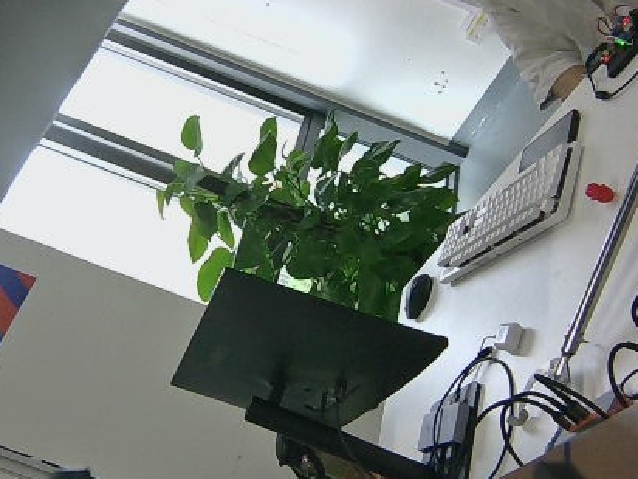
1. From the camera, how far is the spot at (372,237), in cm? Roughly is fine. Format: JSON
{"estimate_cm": 304}
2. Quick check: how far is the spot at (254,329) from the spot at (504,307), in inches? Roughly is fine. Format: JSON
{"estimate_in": 17}
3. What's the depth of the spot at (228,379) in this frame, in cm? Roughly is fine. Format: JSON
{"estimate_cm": 120}
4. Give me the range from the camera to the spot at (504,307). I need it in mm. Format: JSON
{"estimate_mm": 1198}
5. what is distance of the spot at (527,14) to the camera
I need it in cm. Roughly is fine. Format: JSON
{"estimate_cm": 152}
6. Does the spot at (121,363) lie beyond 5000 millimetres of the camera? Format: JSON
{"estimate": false}
